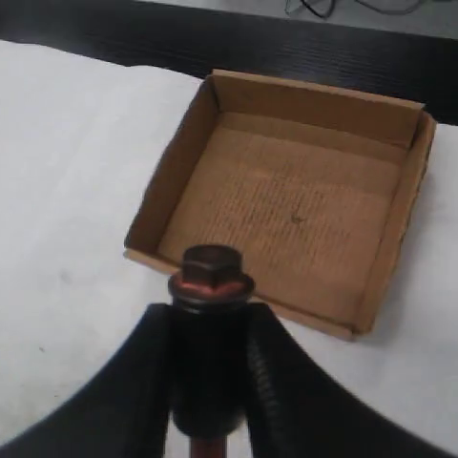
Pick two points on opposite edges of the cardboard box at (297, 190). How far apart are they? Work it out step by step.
Physical size ≈ 16.6 cm
Edge pixels: (171, 143), (405, 230)
Size in the image = √((405 - 171)² + (230 - 143)²) = 250 px
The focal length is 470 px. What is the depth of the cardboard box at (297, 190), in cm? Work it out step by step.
Distance from the camera = focal length × physical size / size in the image = 470 × 16.6 / 250 = 31.2 cm
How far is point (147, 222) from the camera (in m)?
0.33
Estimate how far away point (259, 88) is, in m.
0.34
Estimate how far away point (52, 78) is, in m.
0.44
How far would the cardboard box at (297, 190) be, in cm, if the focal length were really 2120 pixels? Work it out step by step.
Distance from the camera = focal length × physical size / size in the image = 2120 × 16.6 / 250 = 140.8 cm
